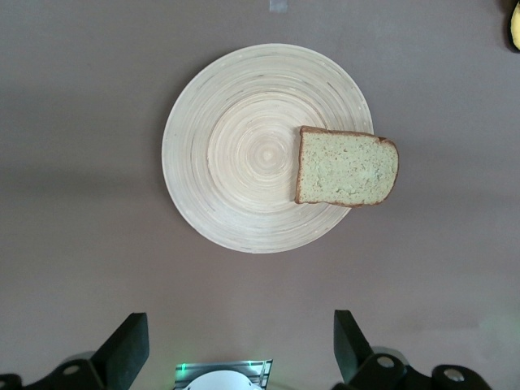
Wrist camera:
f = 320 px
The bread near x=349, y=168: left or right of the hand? right
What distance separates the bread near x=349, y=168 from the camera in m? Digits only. 0.456
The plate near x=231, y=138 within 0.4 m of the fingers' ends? yes
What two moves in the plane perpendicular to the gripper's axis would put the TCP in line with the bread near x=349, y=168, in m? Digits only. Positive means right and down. (0.136, -0.080)
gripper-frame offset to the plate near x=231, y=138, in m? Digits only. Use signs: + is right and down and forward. (-0.034, -0.122, 0.298)
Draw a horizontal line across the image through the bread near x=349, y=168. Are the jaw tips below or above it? below
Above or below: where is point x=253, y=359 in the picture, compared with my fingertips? below
